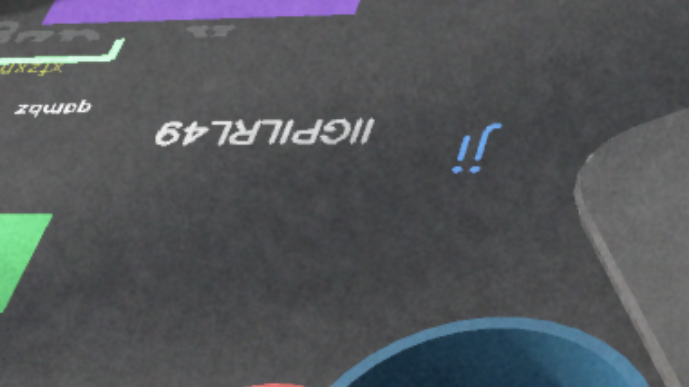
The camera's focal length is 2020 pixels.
* **depth at pixel column 648, row 286 (cm):** 52.4
* **depth at pixel column 196, row 386 (cm):** 55.3
* **depth at pixel column 577, row 234 (cm):** 56.0
* **depth at pixel column 161, row 293 (cm):** 58.5
* **depth at pixel column 641, row 69 (cm):** 60.7
